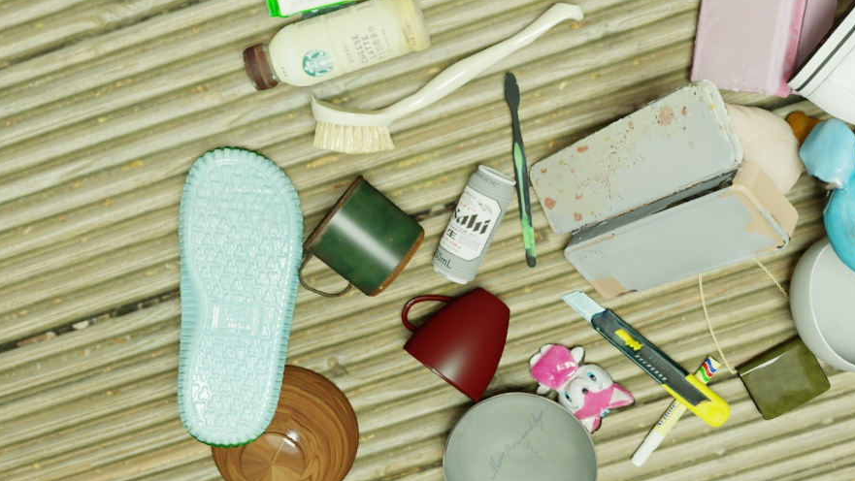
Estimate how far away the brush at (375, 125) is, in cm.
80.4
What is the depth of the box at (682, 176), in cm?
76.4
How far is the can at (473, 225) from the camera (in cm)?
83.1
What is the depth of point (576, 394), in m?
0.84
